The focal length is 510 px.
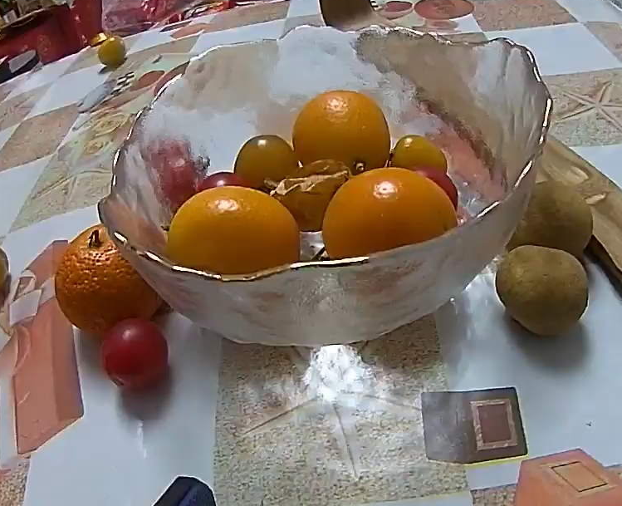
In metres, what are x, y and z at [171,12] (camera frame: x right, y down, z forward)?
(-0.224, -0.362, 0.697)

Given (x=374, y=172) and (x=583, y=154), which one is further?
(x=583, y=154)

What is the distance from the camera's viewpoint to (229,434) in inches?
4.95

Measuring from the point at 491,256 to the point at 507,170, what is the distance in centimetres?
4.0

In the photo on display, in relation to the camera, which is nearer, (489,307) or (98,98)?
(489,307)

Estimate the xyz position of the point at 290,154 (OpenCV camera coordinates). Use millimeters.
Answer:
(-8, -34, 176)

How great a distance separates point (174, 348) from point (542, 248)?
0.109m

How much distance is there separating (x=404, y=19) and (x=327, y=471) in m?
0.292

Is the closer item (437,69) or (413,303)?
(413,303)

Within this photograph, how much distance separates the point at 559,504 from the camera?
0.313 feet

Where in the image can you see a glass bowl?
(340, 300)

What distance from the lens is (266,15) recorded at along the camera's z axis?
359 mm

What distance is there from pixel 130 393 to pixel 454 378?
0.093m

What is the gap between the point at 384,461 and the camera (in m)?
0.113

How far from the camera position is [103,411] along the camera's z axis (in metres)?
0.138

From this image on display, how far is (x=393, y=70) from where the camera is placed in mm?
180

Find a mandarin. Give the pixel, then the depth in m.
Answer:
[101,283], 0.141 m

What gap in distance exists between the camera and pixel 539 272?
0.120 metres

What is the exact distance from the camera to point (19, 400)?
0.484ft
